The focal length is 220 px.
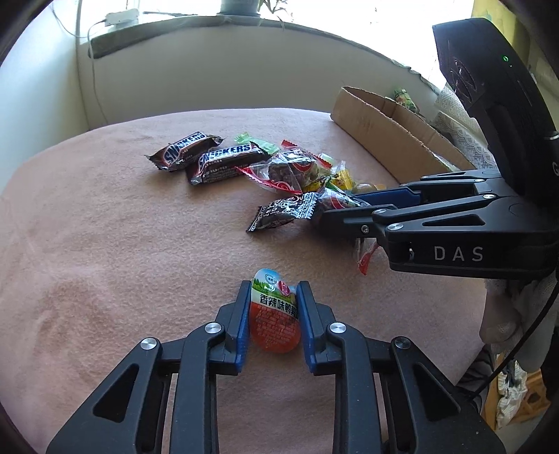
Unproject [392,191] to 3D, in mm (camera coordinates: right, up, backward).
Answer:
(85, 30, -139)

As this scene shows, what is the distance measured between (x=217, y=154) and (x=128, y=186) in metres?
0.089

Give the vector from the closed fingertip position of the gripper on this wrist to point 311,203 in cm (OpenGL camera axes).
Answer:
(2.4, 5.3, -0.9)

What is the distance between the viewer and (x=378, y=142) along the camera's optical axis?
23.9 centimetres

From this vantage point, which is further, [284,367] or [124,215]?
[124,215]

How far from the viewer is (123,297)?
0.104 meters

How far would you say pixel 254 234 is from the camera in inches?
6.02

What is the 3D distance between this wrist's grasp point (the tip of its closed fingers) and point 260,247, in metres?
0.031

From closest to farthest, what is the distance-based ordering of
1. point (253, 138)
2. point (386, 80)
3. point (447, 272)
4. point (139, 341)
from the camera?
1. point (447, 272)
2. point (139, 341)
3. point (253, 138)
4. point (386, 80)

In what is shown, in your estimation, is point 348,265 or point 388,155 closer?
point 348,265

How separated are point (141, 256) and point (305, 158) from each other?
0.493ft

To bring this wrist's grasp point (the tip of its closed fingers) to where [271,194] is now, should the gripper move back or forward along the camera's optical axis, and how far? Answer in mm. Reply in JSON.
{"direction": "forward", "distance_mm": 52}

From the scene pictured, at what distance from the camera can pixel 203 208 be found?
0.160 meters

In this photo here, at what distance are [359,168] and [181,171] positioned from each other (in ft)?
0.646

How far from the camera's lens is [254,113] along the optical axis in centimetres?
28.4

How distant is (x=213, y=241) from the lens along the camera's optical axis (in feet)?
0.471

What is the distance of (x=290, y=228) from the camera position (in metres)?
0.160

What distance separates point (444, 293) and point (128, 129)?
413 mm

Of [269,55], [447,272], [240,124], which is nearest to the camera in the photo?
[447,272]

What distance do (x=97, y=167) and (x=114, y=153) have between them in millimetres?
29

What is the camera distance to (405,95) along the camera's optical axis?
0.663 metres

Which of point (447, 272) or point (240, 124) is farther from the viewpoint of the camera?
point (240, 124)

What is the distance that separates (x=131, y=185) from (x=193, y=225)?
83 mm

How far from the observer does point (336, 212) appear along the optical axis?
5.19 inches

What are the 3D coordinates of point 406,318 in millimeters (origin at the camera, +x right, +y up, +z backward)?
(94, -62, -125)

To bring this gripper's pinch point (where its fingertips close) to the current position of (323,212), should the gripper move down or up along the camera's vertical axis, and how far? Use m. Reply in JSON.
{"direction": "up", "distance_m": 0.048}

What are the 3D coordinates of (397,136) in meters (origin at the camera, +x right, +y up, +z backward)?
(0.143, 0.112, -0.205)
